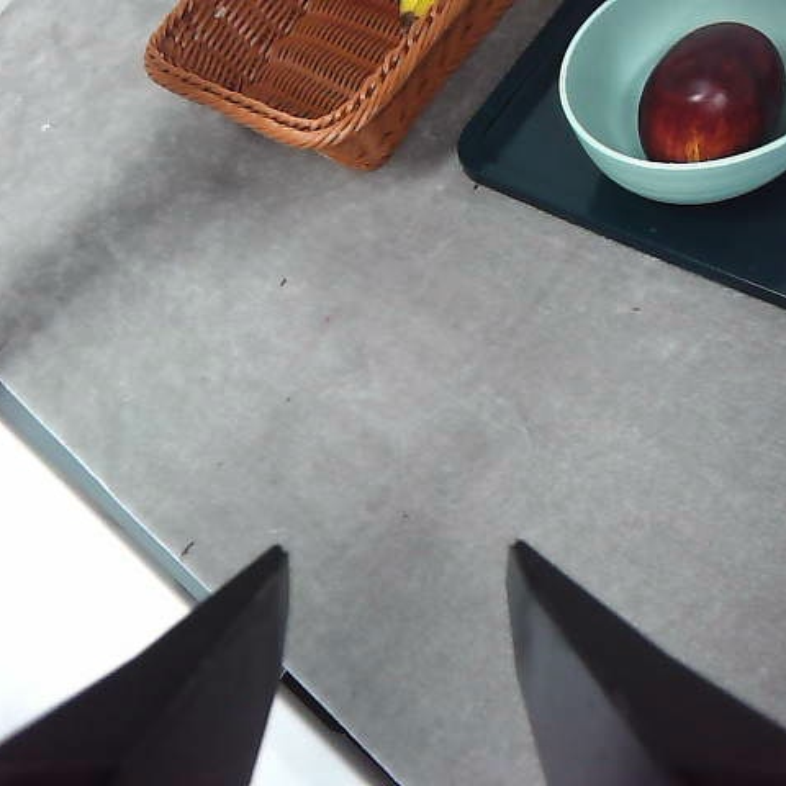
Say whether the bowl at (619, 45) is left of the gripper. Return a boolean.
Answer: False
Estimate the distance between the fingertips and the basket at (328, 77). Measure in centimeters. No need to be exact.
Answer: Around 42cm
Homework: given the wrist camera view, must the robot's hand move up or down to point directly at the bowl?
Answer: Up
